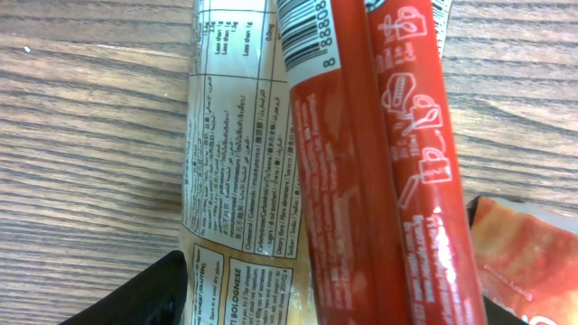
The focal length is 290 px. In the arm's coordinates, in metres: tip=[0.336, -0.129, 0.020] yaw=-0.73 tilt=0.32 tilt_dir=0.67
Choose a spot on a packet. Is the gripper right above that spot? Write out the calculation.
Packet: at (444, 287)
Where the gripper would land: (287, 266)
Offset right in the picture ≈ 0.026 m
Offset up in the picture ≈ 0.019 m, after correcting for the viewing angle (in raw pixels, the point is below the landing spot)
Picture right, in the arm's axes = (cos(yaw), sin(yaw)) = (cos(-0.73), sin(-0.73)) = (0.745, -0.667)
Picture up, in the arm's axes = (-sin(yaw), cos(yaw)) = (0.667, 0.745)
Move = offset right × picture right + offset up × picture up = 0.026 × (0.745, -0.667) + 0.019 × (0.667, 0.745) = (0.032, -0.003) m
Goal = tip + move = (0.336, -0.129) + (0.032, -0.003) = (0.368, -0.132) m
Length of the move = √(0.032² + (-0.003)²) = 0.032 m
Lined up (within 0.02 m)? 0.032 ≥ 0.02, so no
